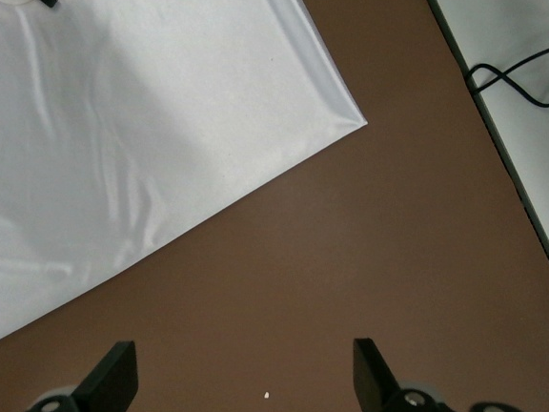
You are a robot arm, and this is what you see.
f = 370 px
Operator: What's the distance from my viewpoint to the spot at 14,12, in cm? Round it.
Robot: Approximately 49 cm.
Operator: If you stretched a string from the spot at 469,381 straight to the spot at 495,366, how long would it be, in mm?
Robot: Estimated: 53 mm.
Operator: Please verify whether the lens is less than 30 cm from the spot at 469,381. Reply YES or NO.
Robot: NO.
